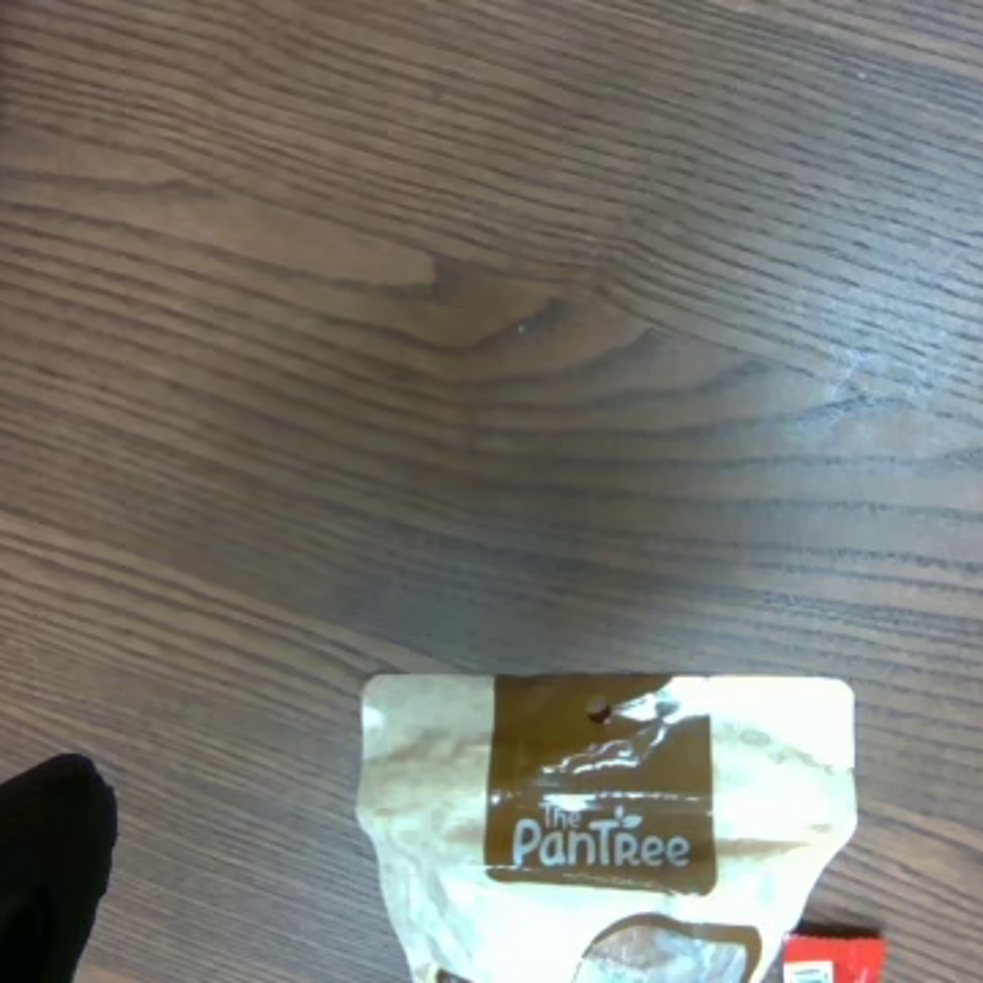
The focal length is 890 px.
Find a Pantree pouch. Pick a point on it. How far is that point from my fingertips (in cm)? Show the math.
Where the fingertips would meet: pixel (558, 807), depth ≈ 9.5 cm
Pantree pouch: pixel (607, 815), depth ≈ 27.2 cm
Forward = object depth - fingertip depth = 27.2 - 9.5 = 17.7 cm
Right of the fingertips ≈ 1.3 cm
Down from the fingertips ≈ 6.5 cm
Distance = √(forward² + right² + down²) = √(17.7² + 1.3² + 6.5²) = 18.9 cm
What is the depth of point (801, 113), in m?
0.25
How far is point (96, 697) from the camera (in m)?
0.31
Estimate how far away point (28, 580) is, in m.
0.30
